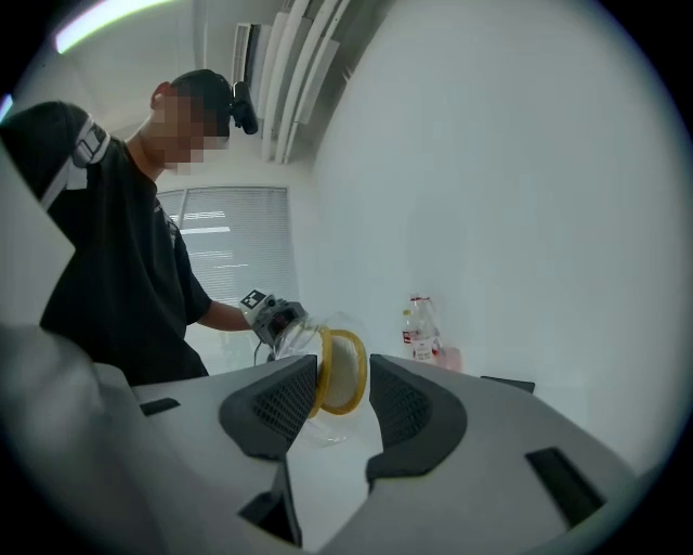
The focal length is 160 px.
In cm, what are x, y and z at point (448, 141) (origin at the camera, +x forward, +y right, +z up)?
(38.6, 33.4, 43.0)

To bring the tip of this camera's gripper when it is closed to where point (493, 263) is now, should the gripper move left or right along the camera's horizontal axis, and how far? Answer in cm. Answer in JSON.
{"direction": "right", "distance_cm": 39.7}

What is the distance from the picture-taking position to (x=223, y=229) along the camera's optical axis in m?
1.371

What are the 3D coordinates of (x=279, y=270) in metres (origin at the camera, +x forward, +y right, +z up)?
(1.512, -0.626, 0.046)

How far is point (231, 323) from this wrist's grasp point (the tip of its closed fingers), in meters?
0.473

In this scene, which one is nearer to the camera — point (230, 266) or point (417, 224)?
point (417, 224)

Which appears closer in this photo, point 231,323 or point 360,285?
point 231,323

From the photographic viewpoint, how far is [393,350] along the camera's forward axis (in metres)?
0.711

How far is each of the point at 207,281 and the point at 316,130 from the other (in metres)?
2.050

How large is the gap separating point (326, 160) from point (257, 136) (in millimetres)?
1364

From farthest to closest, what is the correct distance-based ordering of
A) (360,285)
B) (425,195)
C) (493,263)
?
(360,285), (425,195), (493,263)

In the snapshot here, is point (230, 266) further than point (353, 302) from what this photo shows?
Yes

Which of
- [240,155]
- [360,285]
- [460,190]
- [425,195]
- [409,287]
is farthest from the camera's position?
[240,155]

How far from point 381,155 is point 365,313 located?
835mm

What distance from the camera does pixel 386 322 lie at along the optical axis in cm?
75.6

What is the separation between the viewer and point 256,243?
1.474 m

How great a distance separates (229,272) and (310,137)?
200.5 cm

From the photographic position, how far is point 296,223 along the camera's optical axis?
5.332 feet

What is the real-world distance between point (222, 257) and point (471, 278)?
1796 millimetres

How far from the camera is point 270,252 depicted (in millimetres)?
1511

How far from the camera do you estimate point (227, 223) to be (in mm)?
1393

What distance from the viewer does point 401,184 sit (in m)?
0.606

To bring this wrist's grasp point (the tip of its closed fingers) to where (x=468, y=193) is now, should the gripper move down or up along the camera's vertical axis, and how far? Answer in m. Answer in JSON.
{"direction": "up", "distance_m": 0.288}

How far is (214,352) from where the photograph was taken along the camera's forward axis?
117.9 cm

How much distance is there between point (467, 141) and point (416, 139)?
22.1cm

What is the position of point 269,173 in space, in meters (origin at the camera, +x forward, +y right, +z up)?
(1.628, -0.883, 1.178)

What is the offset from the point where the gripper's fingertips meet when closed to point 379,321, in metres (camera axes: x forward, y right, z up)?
(0.692, 0.181, -0.180)
